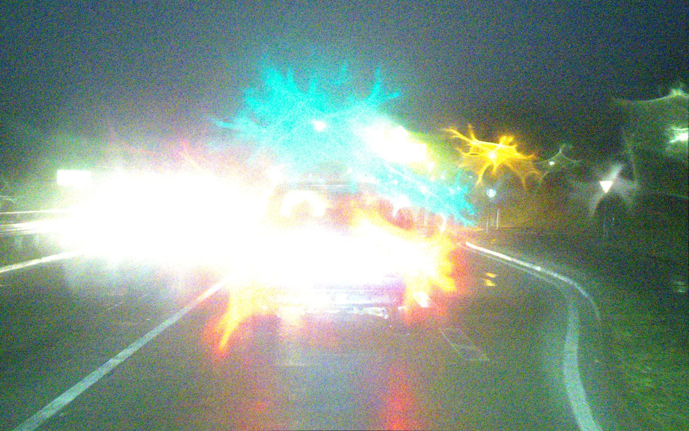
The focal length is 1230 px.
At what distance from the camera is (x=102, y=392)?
9725mm

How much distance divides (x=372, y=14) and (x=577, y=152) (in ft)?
47.4

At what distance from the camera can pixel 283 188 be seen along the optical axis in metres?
12.6

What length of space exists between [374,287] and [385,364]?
83cm

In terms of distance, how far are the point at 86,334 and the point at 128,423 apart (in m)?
5.54

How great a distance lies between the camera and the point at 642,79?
172 ft

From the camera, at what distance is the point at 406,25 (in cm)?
6221

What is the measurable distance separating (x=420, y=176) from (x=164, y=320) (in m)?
48.1

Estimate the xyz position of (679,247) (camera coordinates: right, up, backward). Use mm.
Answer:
(10084, -1085, -36730)

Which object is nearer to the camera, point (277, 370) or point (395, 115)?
point (277, 370)

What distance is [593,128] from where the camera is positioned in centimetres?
5313

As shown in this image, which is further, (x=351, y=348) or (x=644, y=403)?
(x=351, y=348)

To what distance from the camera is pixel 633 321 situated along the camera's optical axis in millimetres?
15104

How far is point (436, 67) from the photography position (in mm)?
62432

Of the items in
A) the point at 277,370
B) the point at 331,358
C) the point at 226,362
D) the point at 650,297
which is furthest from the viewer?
the point at 650,297

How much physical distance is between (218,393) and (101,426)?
1.26m

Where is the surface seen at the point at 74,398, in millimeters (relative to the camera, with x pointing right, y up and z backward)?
(-2031, -1407, -9328)

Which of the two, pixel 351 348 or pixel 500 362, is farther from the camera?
pixel 351 348

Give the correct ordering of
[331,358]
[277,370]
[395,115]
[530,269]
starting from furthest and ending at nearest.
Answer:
[395,115] > [530,269] > [331,358] > [277,370]

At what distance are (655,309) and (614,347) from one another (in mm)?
4810

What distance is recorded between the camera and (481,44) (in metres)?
62.1

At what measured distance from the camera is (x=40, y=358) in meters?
11.7

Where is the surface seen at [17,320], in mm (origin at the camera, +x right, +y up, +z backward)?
(-4035, -1342, -15251)
